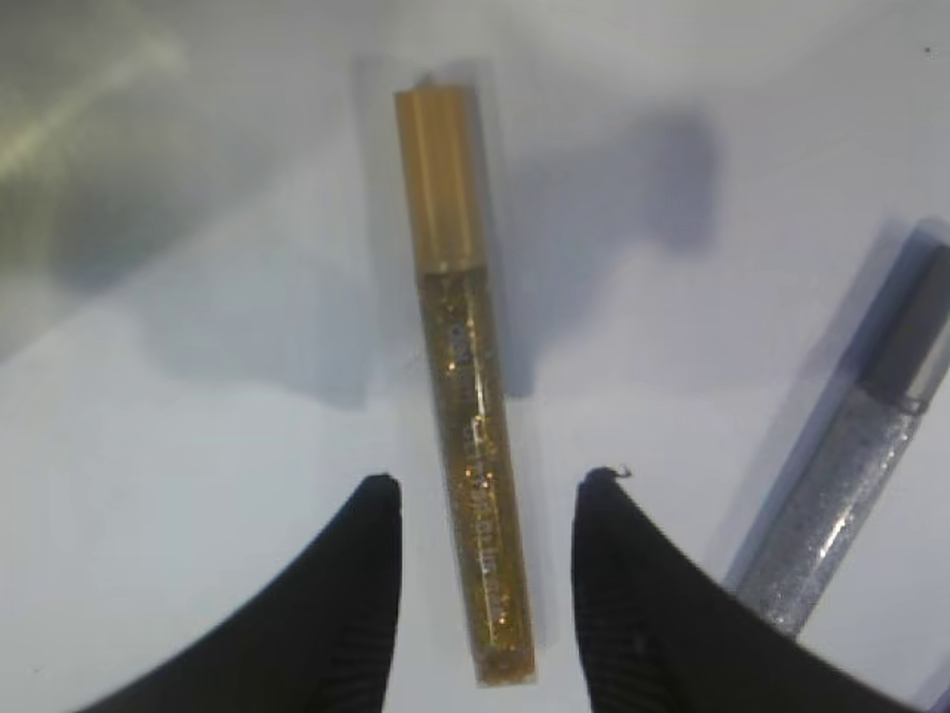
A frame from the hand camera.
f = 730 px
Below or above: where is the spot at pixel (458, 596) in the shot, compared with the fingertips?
Below.
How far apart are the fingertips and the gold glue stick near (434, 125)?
7.3 centimeters.
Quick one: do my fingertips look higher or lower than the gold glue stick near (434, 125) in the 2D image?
Lower.
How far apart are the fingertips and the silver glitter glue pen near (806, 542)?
8.7 centimeters.
